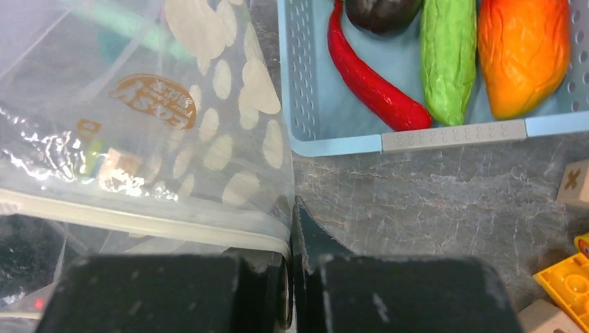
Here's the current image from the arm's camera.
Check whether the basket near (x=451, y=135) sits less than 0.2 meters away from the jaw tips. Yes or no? yes
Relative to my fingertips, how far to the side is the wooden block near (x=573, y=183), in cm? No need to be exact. right by 20 centimeters
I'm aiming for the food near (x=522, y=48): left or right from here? right
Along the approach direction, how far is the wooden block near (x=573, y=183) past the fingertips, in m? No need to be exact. approximately 0.04 meters
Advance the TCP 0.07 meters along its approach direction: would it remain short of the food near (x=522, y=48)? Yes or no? yes
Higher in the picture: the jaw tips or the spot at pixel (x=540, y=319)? the jaw tips
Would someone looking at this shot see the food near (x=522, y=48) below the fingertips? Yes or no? no
